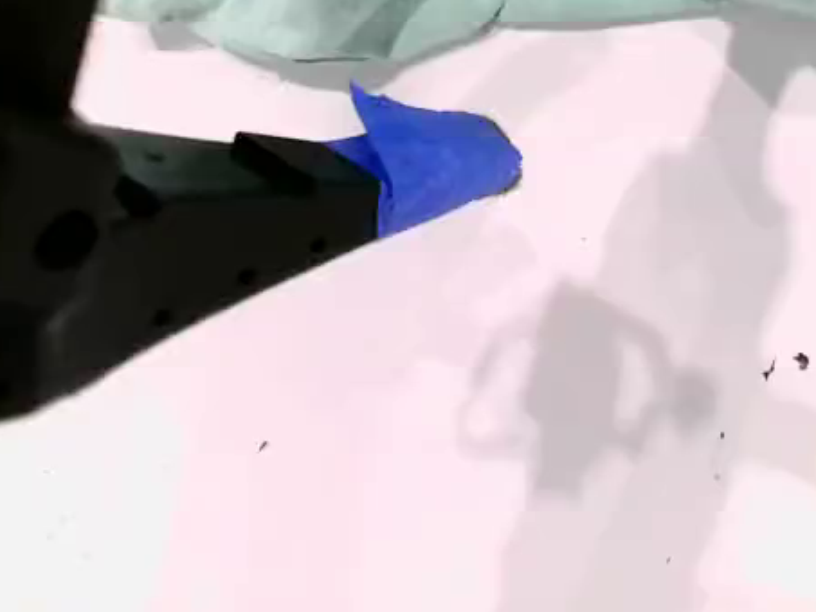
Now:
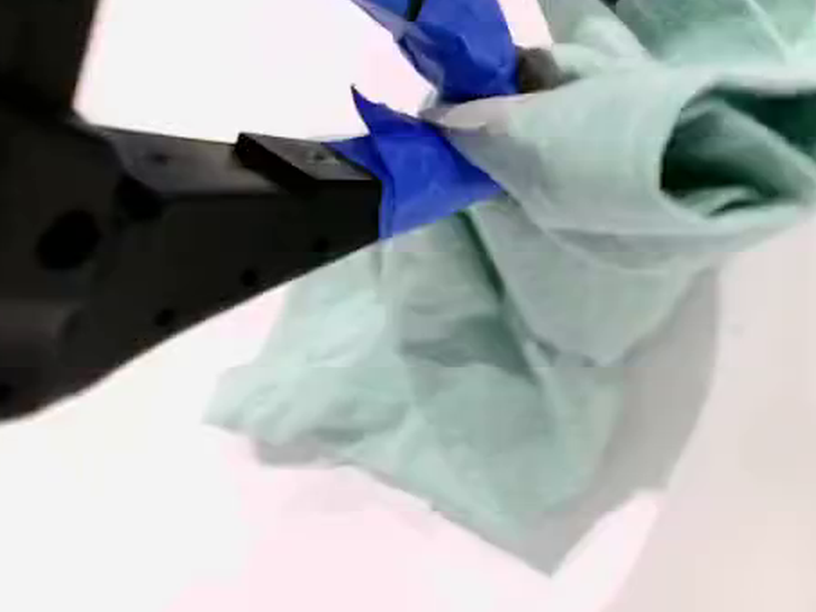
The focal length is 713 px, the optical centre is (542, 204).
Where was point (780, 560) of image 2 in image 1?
[771, 110]
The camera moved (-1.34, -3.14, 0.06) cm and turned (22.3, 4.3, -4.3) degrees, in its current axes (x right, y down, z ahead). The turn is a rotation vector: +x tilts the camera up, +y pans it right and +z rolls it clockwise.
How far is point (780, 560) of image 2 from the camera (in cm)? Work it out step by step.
In image 1: (771, 110)
Lens distortion: small
With the camera's turn undone = (771, 110) rotated by (-22.3, -4.3, 4.3) degrees = (714, 407)
Disparity in y = 407 - 560 = -153 px
Pixels from centre = 407 - 204 = 203 px
Depth = (focal length * move down - pixels from centre * move ahead) / disparity = (713 * (-3.14) - 203 * 0.06) / (-153) = (-2238.82 - 12.18) / (-153) = -2251 / (-153) = 14.7 cm
